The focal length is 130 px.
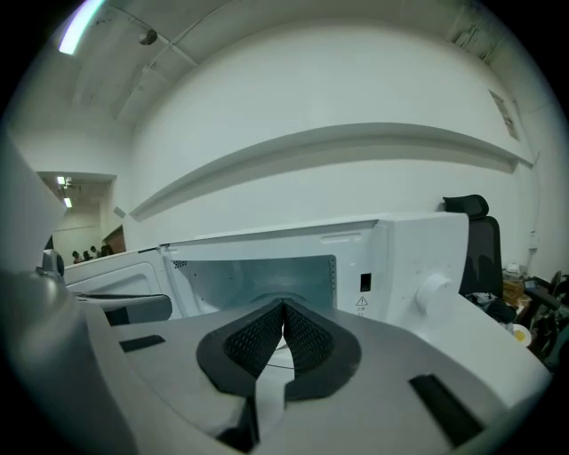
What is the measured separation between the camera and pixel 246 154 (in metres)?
0.770

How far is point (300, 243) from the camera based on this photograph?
5.48 inches

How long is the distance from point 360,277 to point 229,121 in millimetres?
1055

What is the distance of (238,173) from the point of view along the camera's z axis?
884mm

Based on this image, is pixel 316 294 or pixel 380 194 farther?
pixel 380 194

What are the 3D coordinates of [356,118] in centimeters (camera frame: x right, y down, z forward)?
(36.9, -57.9, 52.2)

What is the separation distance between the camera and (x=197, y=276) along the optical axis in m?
0.266

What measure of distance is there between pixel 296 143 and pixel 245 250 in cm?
79.0

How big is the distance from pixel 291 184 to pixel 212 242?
71.9 centimetres

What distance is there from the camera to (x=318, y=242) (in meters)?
0.135

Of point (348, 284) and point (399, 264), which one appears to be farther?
point (348, 284)

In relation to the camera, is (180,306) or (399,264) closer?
(399,264)

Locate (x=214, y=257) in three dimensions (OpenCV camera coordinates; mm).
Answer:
(-97, 36, 170)

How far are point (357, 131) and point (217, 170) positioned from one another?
0.974 metres

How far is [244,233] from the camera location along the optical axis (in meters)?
0.153

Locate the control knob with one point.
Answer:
(433,290)

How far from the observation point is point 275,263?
1.418ft

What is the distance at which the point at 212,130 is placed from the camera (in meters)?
0.739
